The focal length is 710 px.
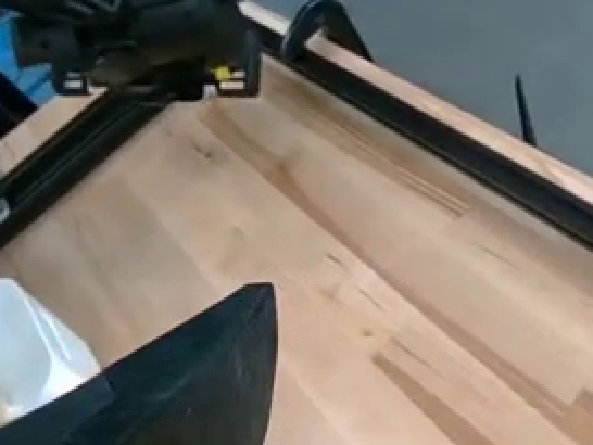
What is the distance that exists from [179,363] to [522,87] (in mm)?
1777

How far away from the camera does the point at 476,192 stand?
1.585 ft

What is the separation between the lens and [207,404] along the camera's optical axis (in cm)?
8.1

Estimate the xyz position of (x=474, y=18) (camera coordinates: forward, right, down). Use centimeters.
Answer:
(197.1, 51.5, -59.2)

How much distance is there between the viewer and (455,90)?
6.025 ft

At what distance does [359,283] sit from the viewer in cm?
48.9

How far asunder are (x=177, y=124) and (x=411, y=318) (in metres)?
0.366

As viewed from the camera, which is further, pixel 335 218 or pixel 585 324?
pixel 335 218

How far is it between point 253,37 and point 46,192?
0.915 feet

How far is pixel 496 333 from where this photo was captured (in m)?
0.413

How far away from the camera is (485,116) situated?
5.644 feet

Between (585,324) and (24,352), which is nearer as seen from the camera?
(585,324)

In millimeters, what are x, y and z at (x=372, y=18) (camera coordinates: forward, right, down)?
(2225, 246, -653)

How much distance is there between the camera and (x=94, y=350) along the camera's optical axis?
1.915ft

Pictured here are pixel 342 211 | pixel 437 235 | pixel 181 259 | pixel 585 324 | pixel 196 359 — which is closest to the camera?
pixel 196 359

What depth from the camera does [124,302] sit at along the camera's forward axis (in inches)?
23.58

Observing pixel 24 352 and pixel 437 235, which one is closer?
pixel 437 235

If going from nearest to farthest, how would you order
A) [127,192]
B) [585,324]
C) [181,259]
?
1. [585,324]
2. [181,259]
3. [127,192]

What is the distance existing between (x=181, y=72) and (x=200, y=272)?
0.162m

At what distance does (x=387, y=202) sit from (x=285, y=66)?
23.5 centimetres

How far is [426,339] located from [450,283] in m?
0.041

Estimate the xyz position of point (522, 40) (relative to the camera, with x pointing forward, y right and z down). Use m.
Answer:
(1.822, 0.610, -0.494)

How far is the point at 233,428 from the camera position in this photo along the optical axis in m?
0.088
